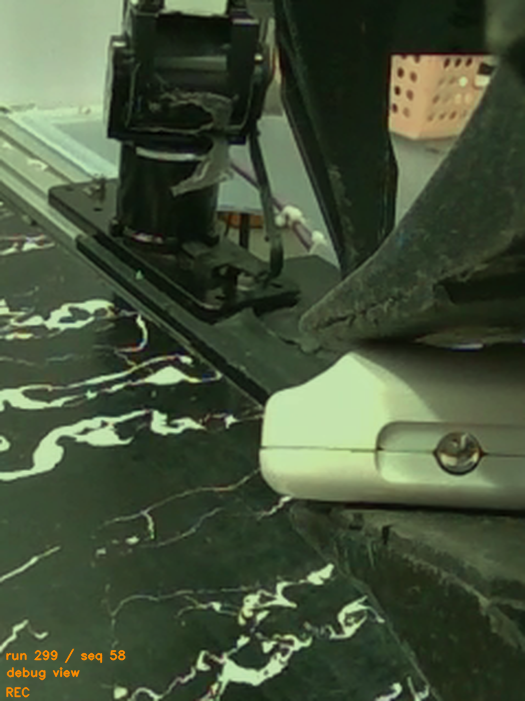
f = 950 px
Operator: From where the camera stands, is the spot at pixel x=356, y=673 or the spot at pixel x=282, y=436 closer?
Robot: the spot at pixel x=282, y=436
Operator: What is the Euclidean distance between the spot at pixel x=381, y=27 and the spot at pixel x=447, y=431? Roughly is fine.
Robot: 89 millimetres
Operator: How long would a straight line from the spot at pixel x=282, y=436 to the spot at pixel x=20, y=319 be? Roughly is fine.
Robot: 396 millimetres
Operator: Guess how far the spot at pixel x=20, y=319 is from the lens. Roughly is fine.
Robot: 494 millimetres
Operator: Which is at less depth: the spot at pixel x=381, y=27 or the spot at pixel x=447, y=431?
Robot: the spot at pixel x=447, y=431
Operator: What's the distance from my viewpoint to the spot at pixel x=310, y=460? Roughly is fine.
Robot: 118 millimetres
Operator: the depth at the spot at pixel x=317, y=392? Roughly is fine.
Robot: 119 millimetres
